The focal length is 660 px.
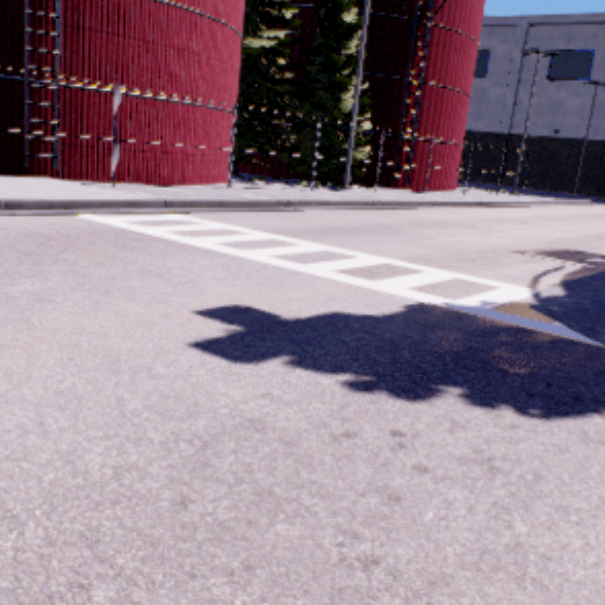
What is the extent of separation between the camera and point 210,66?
2478 cm

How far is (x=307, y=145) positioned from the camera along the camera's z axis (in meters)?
33.3

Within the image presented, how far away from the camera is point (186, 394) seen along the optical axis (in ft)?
16.7

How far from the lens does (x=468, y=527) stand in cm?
365

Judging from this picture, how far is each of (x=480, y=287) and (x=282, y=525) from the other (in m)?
8.20

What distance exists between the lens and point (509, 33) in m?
64.5

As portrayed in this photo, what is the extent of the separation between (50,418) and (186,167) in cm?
2111

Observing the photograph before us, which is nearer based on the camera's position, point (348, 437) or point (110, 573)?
point (110, 573)

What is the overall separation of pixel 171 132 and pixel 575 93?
164 ft

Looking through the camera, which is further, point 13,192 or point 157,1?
point 157,1

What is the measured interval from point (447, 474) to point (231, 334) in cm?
315

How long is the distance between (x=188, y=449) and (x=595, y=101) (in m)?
65.5

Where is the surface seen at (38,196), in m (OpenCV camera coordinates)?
(-5.96, -2.38, 14.81)

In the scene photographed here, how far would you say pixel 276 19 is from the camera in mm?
33631

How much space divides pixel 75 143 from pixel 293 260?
1272cm

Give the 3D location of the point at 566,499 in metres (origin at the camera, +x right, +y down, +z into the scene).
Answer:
(1.64, 1.22, 4.09)

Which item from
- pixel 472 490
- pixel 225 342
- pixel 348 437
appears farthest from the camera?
pixel 225 342

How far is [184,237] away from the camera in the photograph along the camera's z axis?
12.9 meters

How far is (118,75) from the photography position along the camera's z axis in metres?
21.5

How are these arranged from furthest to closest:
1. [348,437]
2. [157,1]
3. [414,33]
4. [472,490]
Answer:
[414,33]
[157,1]
[348,437]
[472,490]

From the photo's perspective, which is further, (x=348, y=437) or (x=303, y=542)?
(x=348, y=437)

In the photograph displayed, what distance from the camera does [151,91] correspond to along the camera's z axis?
22.5m

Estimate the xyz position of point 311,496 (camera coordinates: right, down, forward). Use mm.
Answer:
(51, 1124, 3793)
